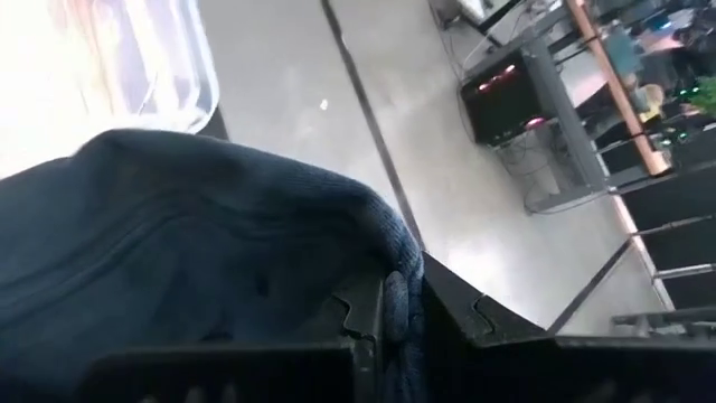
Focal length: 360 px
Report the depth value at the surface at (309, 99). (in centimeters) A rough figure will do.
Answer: 167 cm
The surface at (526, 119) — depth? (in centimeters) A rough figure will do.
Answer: 235 cm
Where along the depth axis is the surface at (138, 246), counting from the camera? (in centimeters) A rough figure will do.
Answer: 13 cm
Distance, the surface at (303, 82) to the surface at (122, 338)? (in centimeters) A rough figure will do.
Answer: 170 cm
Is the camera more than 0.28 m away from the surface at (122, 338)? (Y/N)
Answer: N
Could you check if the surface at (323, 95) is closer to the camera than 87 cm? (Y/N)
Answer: N
